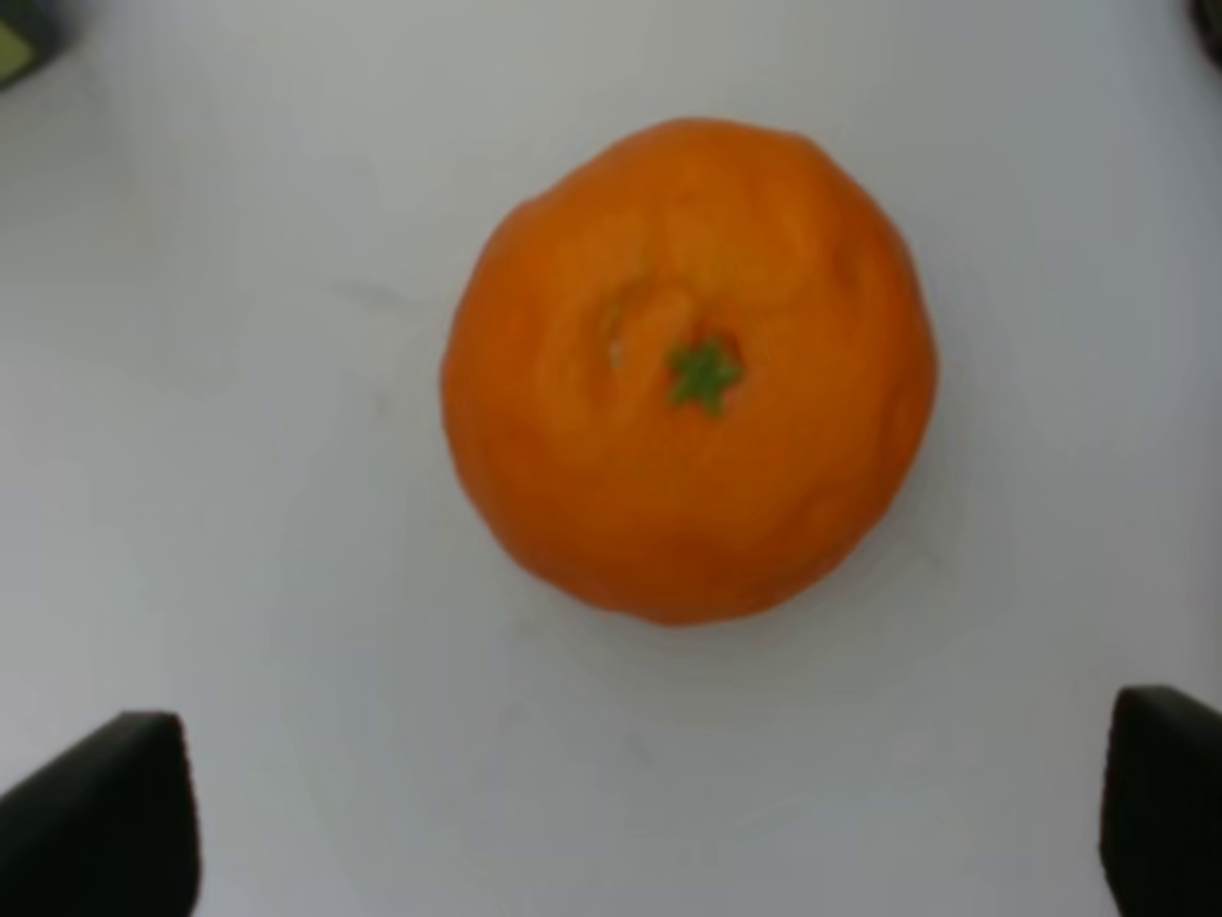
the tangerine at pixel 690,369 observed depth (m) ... 0.154
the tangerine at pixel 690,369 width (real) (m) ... 0.072
